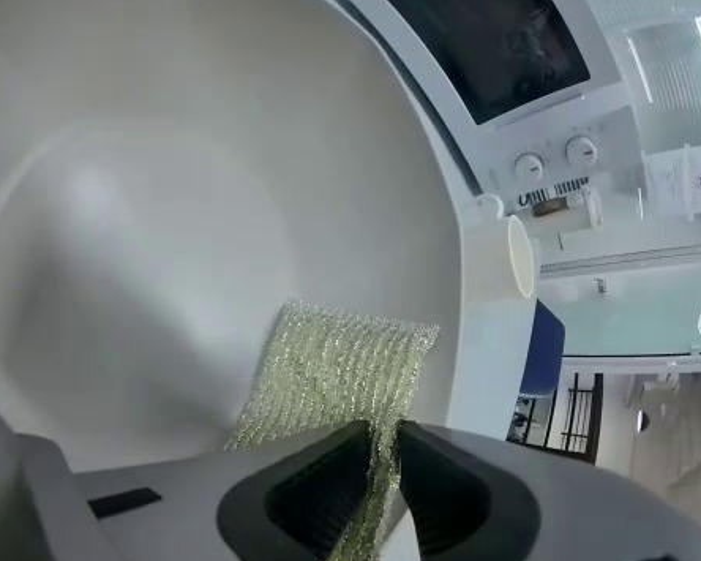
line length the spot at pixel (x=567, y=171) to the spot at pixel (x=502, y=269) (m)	0.219
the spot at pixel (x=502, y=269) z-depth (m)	0.183
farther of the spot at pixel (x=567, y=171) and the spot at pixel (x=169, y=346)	spot at pixel (x=567, y=171)
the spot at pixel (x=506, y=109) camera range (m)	0.239
